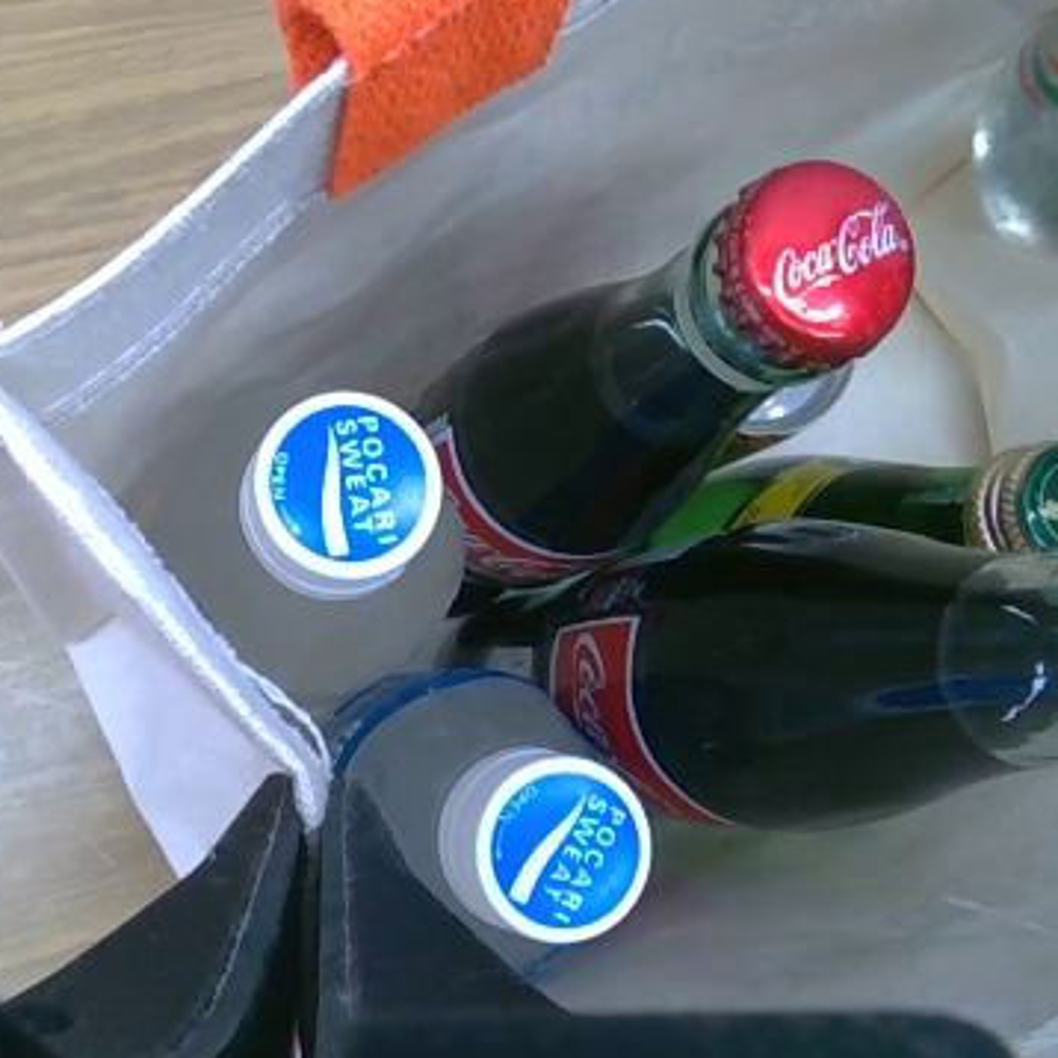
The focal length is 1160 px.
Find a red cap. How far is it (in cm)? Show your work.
Pixel: (814, 270)
Opposite edges: (814, 161), (814, 367)
Size in pixels = 367 - 161 = 206 px
Real size: about 2.8 cm
Distance = focal length * real size / size in pixels = 1160 * 2.8 / 206 = 15.8 cm
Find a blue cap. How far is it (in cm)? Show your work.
Pixel: (341, 500)
Opposite edges: (271, 565), (413, 423)
Size in pixels = sqrt((413 - 271)^2 + (565 - 423)^2) = 201 px
Real size: about 3.1 cm
Distance = focal length * real size / size in pixels = 1160 * 3.1 / 201 = 17.9 cm
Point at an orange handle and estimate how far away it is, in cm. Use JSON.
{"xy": [438, 19], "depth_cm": 13.5}
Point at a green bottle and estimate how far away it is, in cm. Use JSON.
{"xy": [1038, 495], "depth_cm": 22.5}
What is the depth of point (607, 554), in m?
0.249
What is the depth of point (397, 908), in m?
0.097
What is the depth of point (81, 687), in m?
0.371
